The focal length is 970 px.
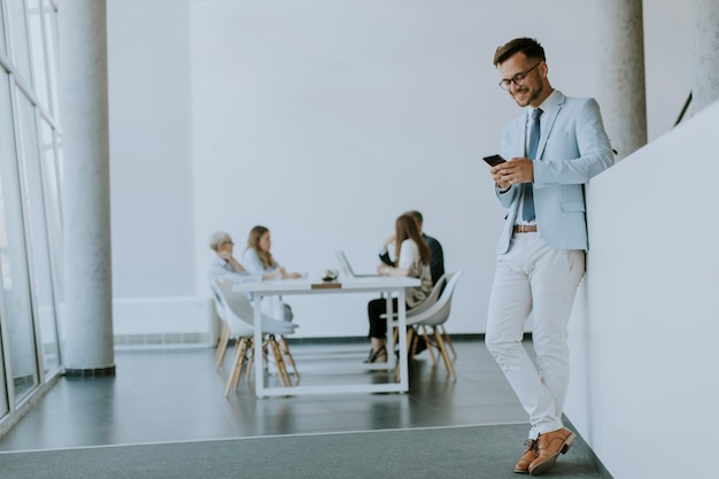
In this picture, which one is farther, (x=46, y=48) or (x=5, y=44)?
(x=46, y=48)

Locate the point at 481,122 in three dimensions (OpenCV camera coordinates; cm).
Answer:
(162, -155, 1282)

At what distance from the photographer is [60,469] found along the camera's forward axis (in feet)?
15.9

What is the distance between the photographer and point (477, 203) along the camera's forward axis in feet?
41.8

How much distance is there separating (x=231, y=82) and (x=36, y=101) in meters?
3.99

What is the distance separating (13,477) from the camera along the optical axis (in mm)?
4688

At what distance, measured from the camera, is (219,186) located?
508 inches

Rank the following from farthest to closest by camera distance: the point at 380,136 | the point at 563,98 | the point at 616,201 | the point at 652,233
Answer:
the point at 380,136
the point at 563,98
the point at 616,201
the point at 652,233

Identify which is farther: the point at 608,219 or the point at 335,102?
the point at 335,102

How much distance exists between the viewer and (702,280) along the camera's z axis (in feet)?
8.00

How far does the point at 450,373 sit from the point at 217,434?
311 centimetres

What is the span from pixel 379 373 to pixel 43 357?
9.87 ft

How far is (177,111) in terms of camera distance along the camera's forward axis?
13.2 metres

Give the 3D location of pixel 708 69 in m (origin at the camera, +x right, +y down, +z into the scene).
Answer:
(2.26, -1.10, 6.26)

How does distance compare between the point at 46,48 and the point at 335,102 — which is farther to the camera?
the point at 335,102

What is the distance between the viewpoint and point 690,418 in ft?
8.50

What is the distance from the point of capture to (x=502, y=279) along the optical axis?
426 cm

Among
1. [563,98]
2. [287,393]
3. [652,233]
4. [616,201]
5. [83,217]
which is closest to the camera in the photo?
[652,233]

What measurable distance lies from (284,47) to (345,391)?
686 centimetres

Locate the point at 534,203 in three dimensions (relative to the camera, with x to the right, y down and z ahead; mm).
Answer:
(750, -152, 4137)

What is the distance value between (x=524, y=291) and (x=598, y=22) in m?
6.71

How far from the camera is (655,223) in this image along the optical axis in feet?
9.63

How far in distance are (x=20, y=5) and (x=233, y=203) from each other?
13.5 feet
